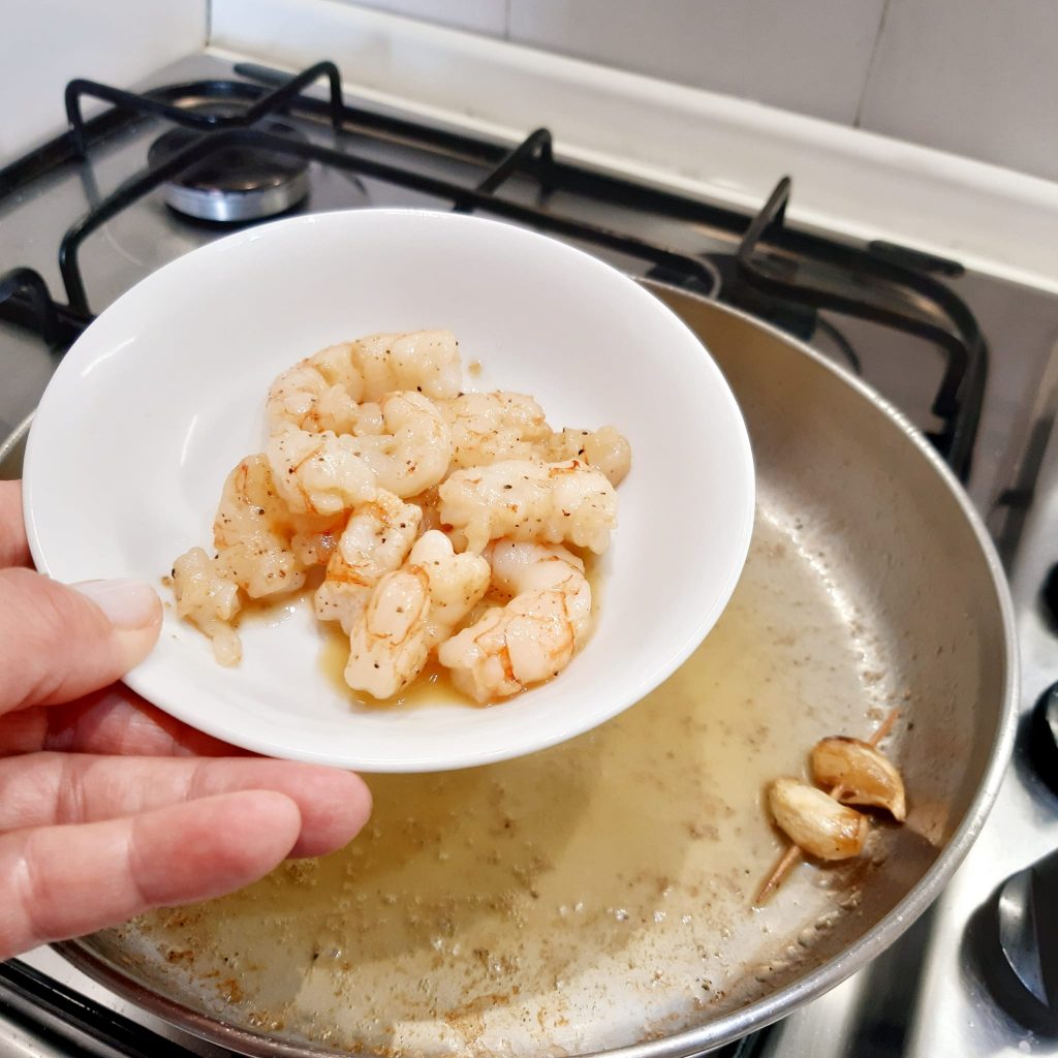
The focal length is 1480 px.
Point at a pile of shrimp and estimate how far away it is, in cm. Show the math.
Pixel: (413, 522)
Edge pixels: (223, 499), (608, 543)
Span in pixels = √((608 - 223)² + (543 - 499)²) = 388 px
Actual span ≈ 7.7 cm
Distance = focal length · actual span / span in pixels = 1480 · 7.7 / 388 = 29.4 cm
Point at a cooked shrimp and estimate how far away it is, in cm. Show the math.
Pixel: (363, 378)
Edge pixels: (268, 407), (458, 350)
Span in pixels = √((458 - 268)² + (407 - 350)²) = 198 px
Actual span ≈ 4.3 cm
Distance = focal length · actual span / span in pixels = 1480 · 4.3 / 198 = 32.1 cm
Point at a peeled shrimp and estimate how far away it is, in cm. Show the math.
Pixel: (238, 559)
Edge pixels: (213, 650), (268, 466)
Span in pixels = √((268 - 213)² + (650 - 466)²) = 192 px
Actual span ≈ 3.8 cm
Distance = focal length · actual span / span in pixels = 1480 · 3.8 / 192 = 29.3 cm
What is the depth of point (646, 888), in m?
0.294
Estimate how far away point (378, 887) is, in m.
0.291
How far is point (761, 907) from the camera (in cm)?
29.3
